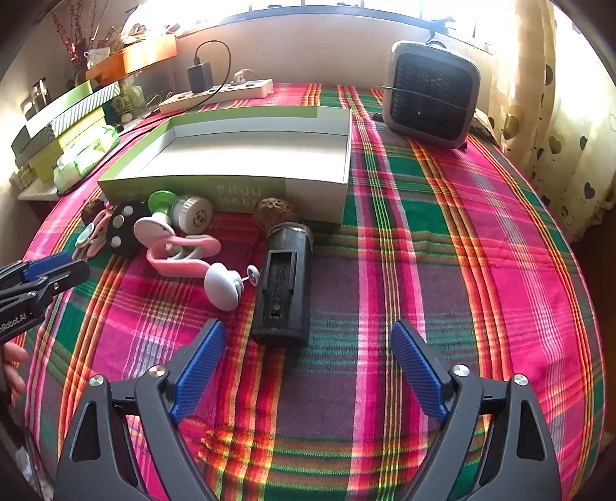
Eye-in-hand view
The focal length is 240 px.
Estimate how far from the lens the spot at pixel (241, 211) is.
17 cm.
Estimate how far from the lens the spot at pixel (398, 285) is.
13 cm.
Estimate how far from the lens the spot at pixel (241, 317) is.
12 cm.
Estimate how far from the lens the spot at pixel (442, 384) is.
6 cm.
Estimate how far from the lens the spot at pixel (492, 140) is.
29 cm.
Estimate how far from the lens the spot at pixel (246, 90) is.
35 cm.
